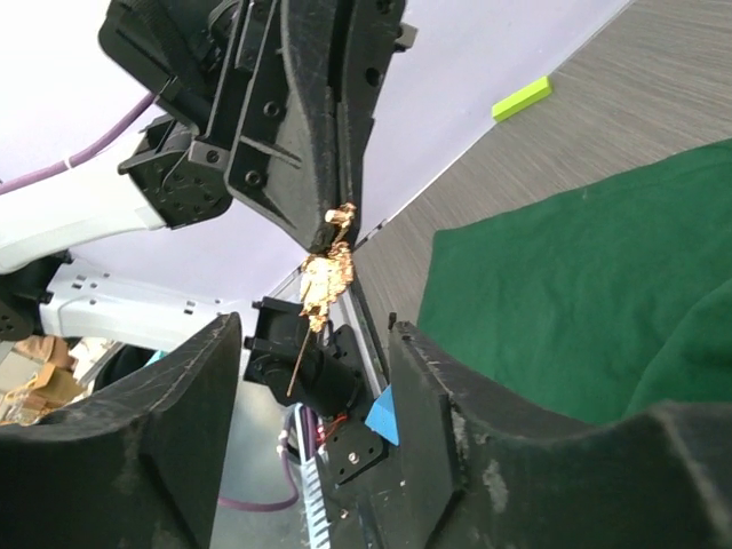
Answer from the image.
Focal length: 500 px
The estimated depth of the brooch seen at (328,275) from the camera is 0.16 m.
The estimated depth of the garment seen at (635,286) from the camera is 0.41 m.
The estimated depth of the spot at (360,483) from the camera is 0.48 m.
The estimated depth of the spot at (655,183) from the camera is 0.45 m.
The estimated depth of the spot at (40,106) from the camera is 0.59 m.
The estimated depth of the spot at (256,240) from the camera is 0.78 m.
